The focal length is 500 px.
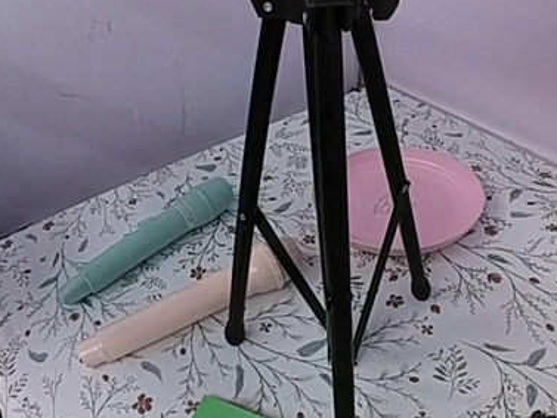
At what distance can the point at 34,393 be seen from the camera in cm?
42.1

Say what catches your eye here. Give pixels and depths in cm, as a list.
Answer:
- mint-green microphone [151, 241]: 54.4 cm
- peach microphone [180, 307]: 45.6 cm
- pink plate [432, 197]: 57.4 cm

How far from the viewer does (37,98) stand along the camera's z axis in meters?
0.642

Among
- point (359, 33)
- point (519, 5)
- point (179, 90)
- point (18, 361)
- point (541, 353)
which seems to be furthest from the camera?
point (179, 90)

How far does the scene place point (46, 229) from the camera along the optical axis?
62.9cm

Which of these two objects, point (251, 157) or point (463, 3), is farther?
point (463, 3)

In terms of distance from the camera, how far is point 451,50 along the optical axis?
28.25 inches

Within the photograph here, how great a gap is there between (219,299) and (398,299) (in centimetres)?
16.9

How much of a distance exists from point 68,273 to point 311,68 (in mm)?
440

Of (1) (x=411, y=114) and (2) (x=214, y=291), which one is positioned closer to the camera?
(2) (x=214, y=291)

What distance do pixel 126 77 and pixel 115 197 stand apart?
6.89 inches

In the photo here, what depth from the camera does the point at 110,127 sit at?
722mm

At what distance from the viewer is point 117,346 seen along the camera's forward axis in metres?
0.435

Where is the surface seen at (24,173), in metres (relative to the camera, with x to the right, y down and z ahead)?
(-0.377, -0.049, 0.681)

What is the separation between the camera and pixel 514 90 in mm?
642

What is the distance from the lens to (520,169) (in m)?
0.606

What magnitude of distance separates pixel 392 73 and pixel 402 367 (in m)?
0.600

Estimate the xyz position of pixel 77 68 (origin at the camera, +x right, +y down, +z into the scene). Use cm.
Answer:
(-28.7, -19.2, 65.4)
